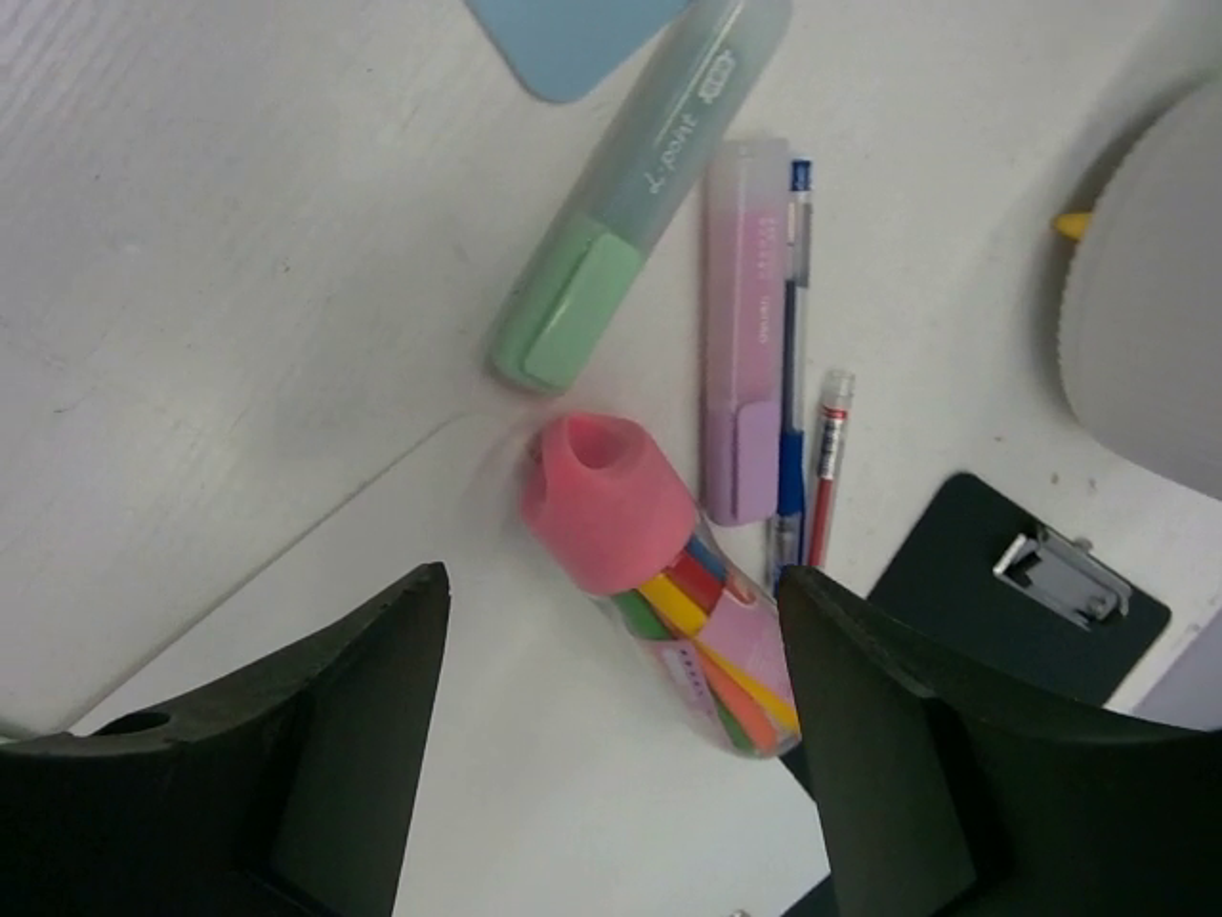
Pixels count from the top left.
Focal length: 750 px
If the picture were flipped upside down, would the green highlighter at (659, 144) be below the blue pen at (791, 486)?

yes

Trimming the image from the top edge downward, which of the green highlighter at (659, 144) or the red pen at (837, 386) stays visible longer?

the red pen

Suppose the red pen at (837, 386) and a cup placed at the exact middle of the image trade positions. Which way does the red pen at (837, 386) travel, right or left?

left

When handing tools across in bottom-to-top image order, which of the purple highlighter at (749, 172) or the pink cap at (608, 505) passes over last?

the purple highlighter

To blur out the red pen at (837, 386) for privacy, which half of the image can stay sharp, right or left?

left

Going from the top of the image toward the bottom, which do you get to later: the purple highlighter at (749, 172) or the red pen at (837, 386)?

the red pen

